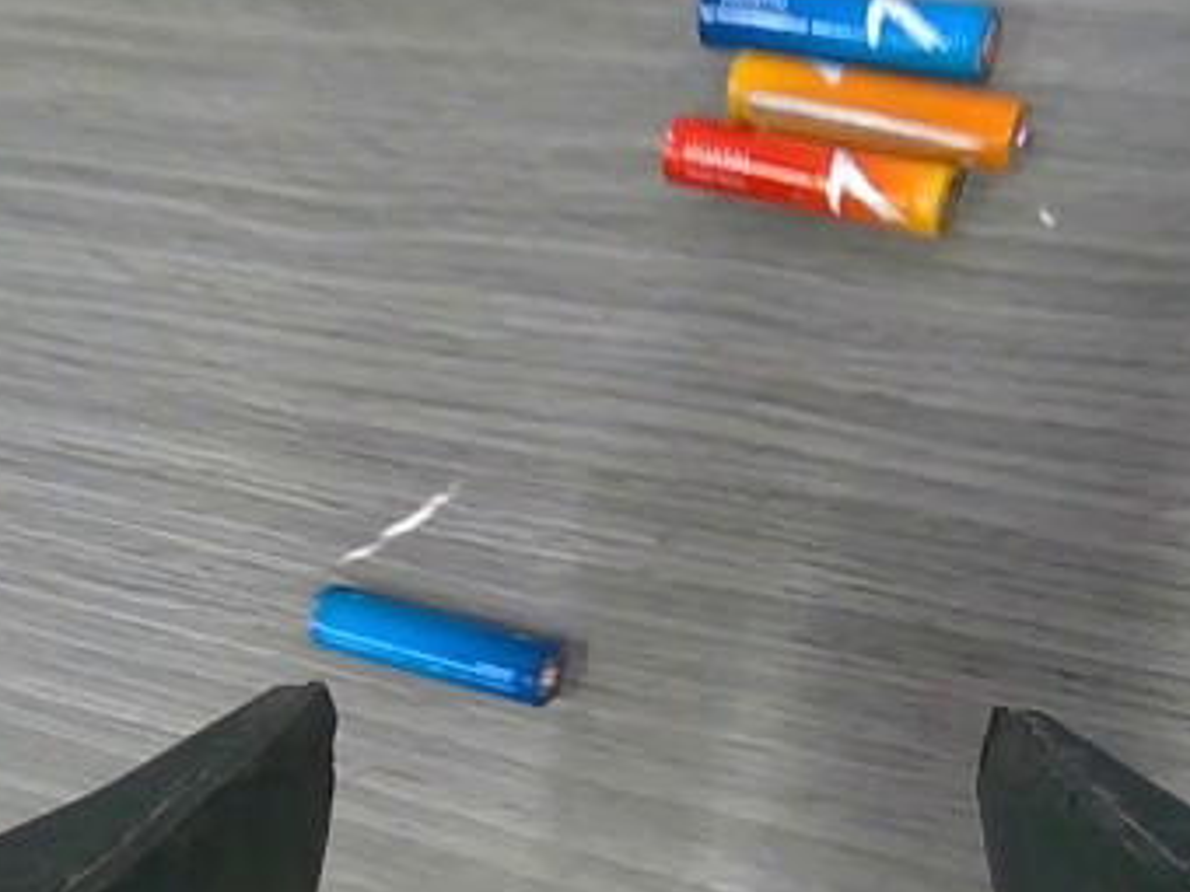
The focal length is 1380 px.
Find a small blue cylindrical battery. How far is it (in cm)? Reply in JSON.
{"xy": [817, 22], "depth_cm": 19.3}
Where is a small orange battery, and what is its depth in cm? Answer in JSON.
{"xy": [799, 96], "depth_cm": 19.4}
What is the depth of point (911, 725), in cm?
19.8
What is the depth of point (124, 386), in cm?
24.7
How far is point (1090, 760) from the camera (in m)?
0.12
